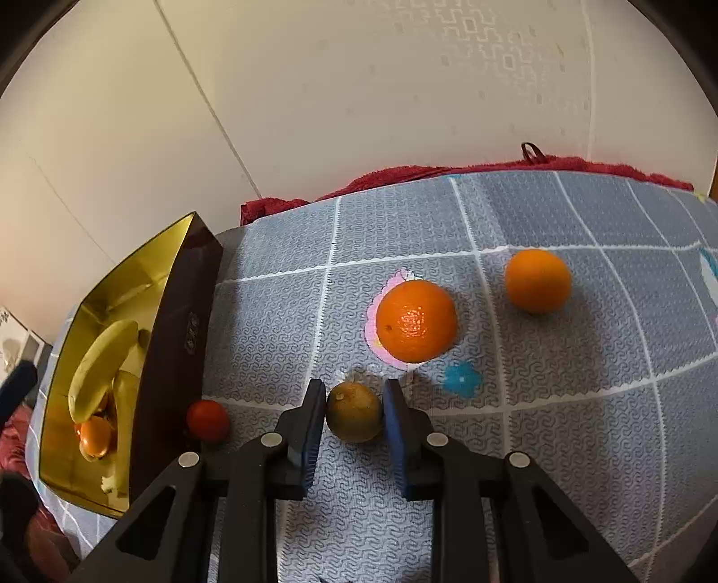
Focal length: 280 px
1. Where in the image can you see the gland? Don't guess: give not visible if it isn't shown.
not visible
